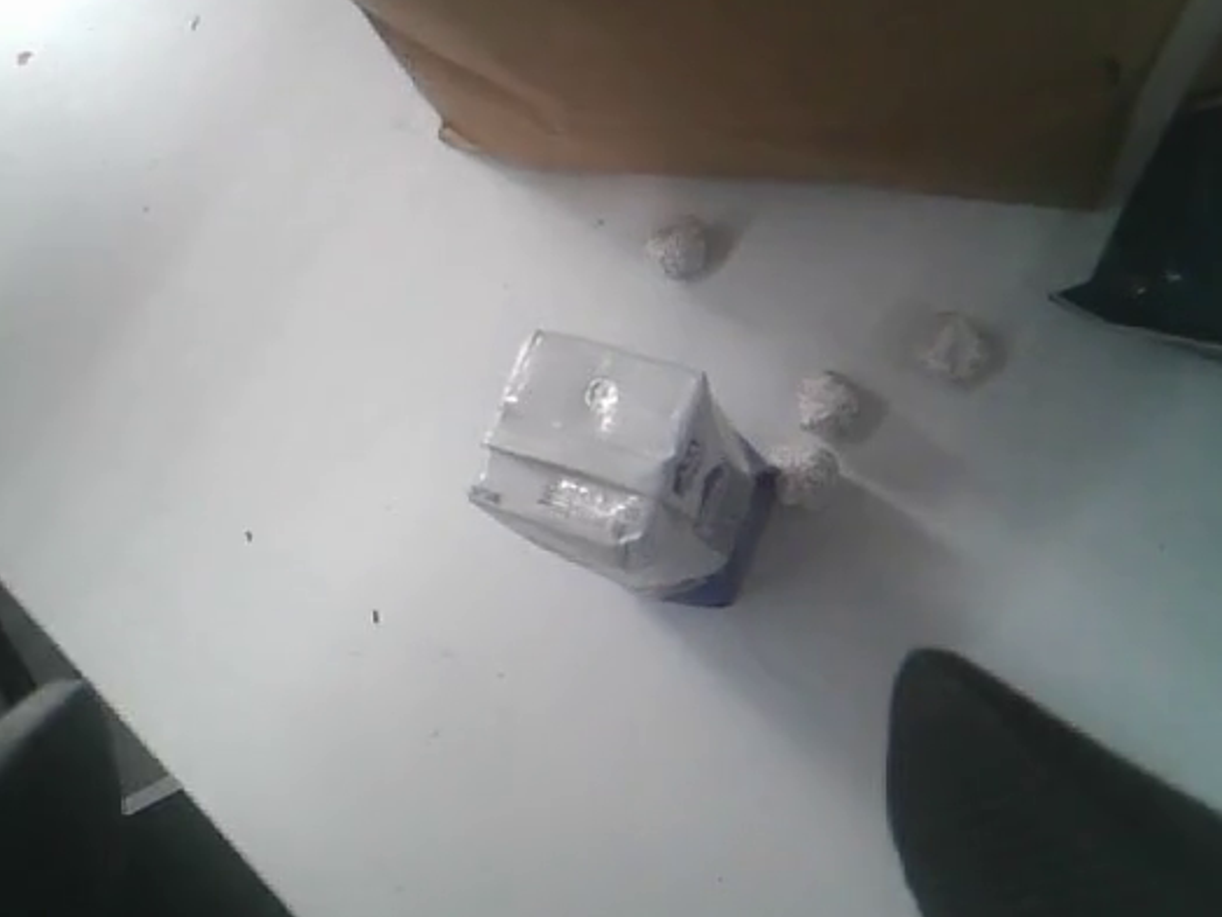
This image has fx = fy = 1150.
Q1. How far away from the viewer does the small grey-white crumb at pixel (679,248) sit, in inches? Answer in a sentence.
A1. From where the picture was taken, the small grey-white crumb at pixel (679,248) is about 14.6 in away.

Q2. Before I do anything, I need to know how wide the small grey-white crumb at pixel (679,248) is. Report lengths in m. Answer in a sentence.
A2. The small grey-white crumb at pixel (679,248) is roughly 0.019 m across.

